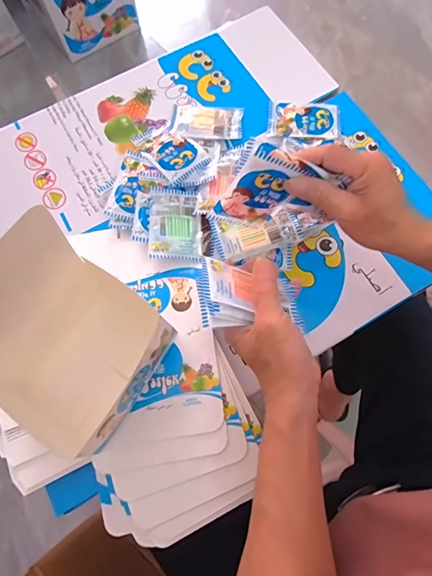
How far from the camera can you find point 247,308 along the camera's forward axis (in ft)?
1.181

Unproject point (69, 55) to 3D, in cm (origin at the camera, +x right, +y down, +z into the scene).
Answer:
(-50.1, -79.4, 129.0)

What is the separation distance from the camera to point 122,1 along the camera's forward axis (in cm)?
123.8

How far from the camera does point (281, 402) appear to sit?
338 millimetres

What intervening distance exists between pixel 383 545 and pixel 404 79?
136.1cm

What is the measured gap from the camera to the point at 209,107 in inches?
21.85

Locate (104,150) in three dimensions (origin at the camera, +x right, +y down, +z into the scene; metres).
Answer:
(-0.157, -0.194, 0.538)

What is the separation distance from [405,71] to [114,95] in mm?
1115

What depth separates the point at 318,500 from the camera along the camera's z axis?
332 mm

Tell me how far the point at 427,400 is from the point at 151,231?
431 millimetres

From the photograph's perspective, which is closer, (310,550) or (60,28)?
(310,550)

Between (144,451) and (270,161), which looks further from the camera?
(144,451)

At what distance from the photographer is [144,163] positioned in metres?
0.515

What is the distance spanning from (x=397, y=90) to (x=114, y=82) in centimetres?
106.9

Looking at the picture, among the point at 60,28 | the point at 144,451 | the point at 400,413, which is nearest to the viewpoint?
the point at 144,451

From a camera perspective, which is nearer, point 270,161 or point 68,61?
point 270,161

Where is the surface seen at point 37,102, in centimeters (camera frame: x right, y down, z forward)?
(-68.0, -70.5, 144.4)

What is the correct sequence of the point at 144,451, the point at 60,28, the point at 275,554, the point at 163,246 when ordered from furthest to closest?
the point at 60,28
the point at 163,246
the point at 144,451
the point at 275,554

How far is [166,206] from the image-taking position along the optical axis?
1.605 feet

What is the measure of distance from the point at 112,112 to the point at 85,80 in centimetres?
100.4

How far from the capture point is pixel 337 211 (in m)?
0.350

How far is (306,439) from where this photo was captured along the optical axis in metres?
0.341

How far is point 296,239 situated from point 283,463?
0.249 meters
